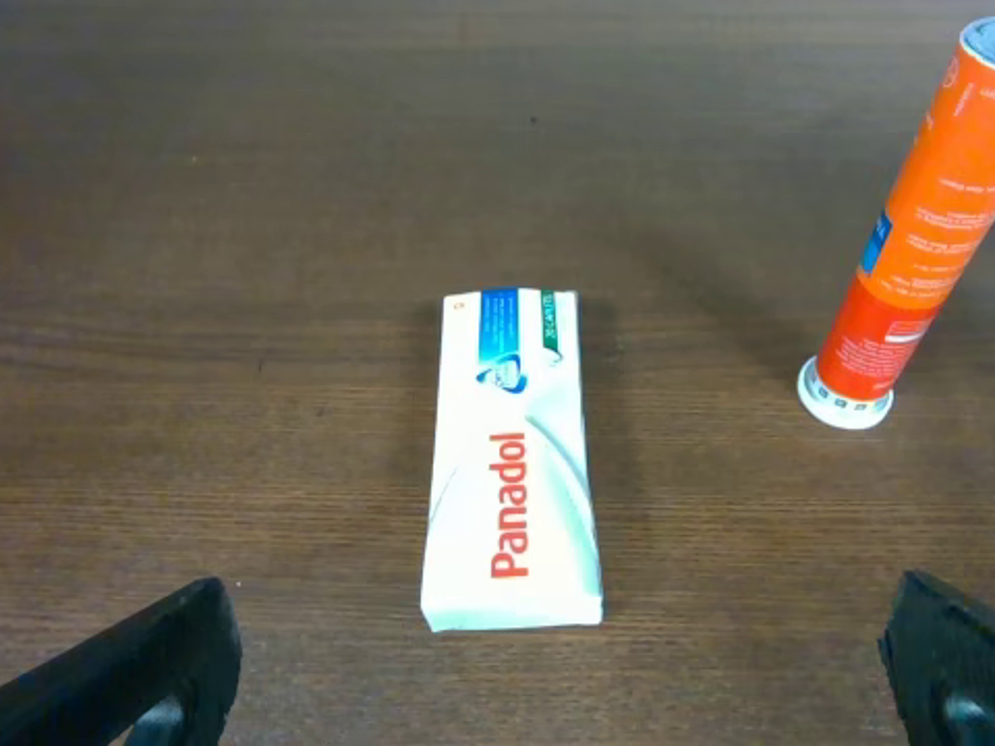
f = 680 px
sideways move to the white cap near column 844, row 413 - right: 0.10 m
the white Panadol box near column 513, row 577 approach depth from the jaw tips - 0.08 m
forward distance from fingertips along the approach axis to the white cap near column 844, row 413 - 0.15 m
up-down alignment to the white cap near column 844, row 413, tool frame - down: 0.05 m
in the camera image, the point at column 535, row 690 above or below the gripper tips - below
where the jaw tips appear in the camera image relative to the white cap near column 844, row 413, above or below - below
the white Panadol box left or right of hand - left
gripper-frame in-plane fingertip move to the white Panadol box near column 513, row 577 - left: 0.01 m / down: 0.06 m
